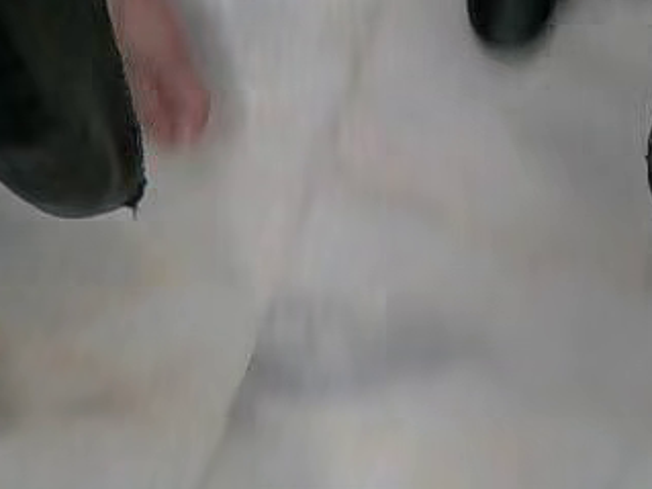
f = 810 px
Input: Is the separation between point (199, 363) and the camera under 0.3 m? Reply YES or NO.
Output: NO.
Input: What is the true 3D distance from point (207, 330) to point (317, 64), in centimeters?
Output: About 21.4 cm.
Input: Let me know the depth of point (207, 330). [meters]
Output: About 0.624 m from the camera.
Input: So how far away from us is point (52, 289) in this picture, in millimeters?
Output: Roughly 623 mm.
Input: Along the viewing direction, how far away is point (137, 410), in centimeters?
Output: Maybe 63.2 cm.
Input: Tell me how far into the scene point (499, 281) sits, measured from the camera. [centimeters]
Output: Maybe 61.1 cm.
